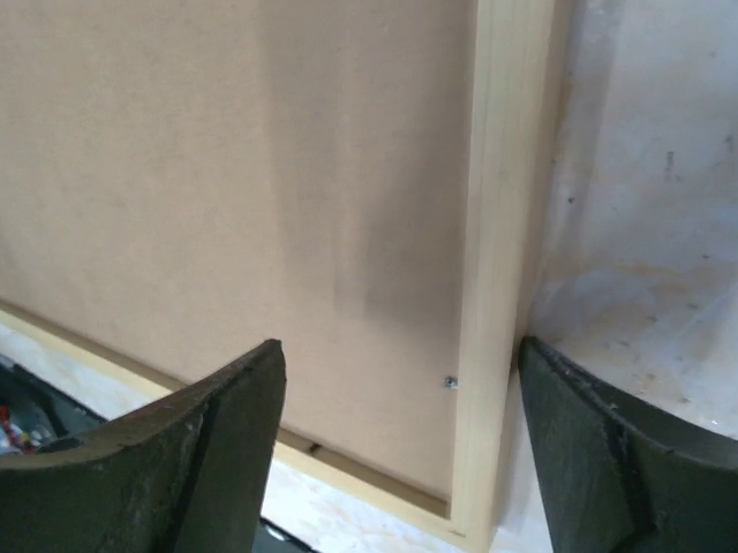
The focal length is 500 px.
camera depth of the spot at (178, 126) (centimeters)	18.3
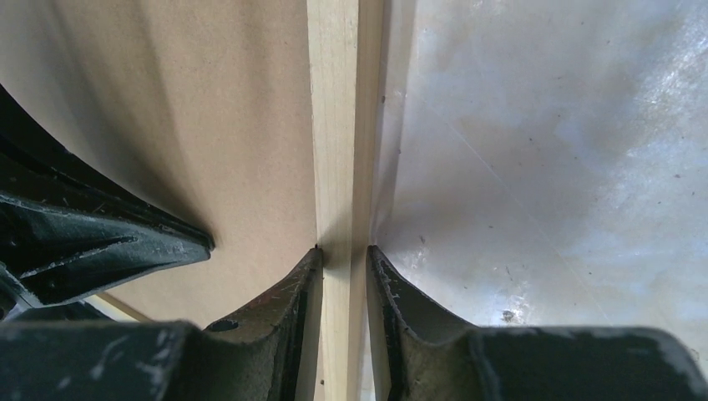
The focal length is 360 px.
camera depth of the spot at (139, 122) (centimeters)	18.0
